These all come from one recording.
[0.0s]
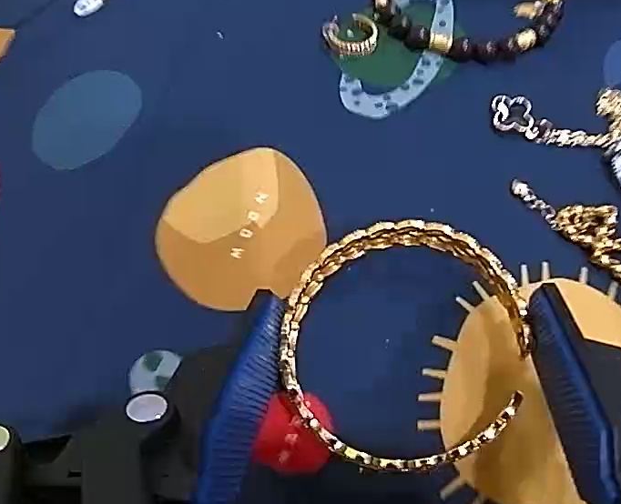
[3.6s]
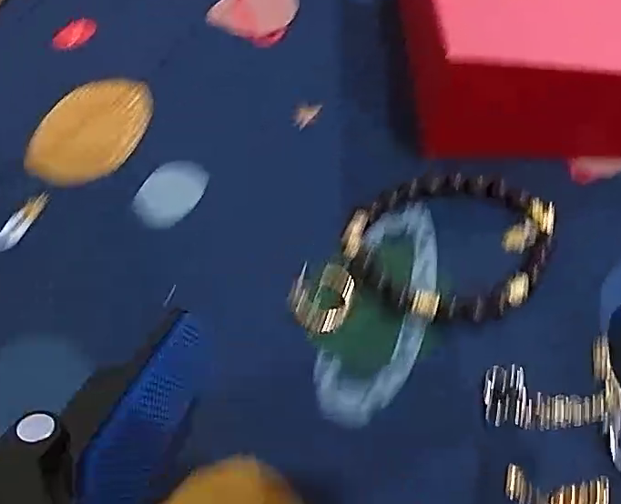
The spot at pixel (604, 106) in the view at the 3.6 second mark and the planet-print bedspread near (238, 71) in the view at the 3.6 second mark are 14 cm apart.
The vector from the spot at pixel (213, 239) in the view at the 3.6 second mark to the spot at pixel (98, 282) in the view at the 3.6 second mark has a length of 4 cm.
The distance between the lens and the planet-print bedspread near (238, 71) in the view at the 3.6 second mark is 22 cm.
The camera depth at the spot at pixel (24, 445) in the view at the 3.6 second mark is 7 cm.
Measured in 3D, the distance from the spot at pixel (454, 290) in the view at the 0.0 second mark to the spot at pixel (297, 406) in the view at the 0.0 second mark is 5 cm.
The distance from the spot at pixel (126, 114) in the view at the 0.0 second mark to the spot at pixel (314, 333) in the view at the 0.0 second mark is 9 cm.
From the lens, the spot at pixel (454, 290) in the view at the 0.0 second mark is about 14 cm away.
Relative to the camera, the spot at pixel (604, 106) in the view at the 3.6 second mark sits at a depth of 17 cm.
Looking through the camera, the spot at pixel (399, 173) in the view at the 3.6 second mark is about 19 cm away.
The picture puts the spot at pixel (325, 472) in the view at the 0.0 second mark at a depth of 12 cm.
